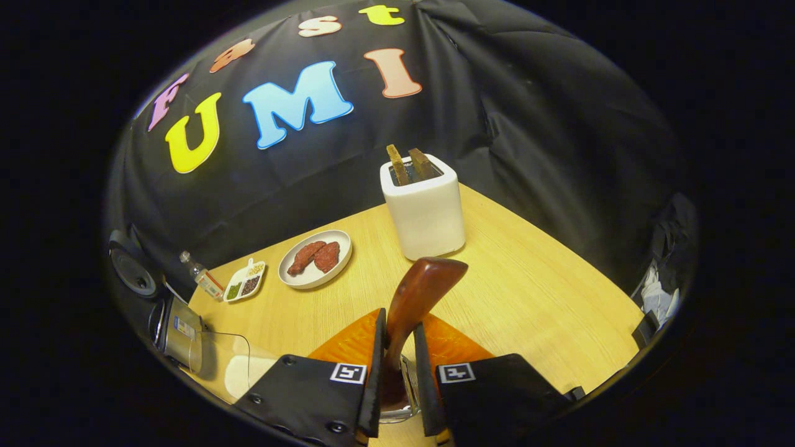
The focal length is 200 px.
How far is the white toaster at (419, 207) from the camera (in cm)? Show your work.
True span ≈ 11.4 cm
Opposite edges: (390, 214), (459, 198)
Span in pixels = √((459 − 390)² + (214 − 198)²) = 71 px
Distance from the camera = focal length × true span ÷ span in pixels = 200 × 11.4 ÷ 71 = 32.1 cm
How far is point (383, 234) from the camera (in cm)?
50.2
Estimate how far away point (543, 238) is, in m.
0.32
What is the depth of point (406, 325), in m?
0.11
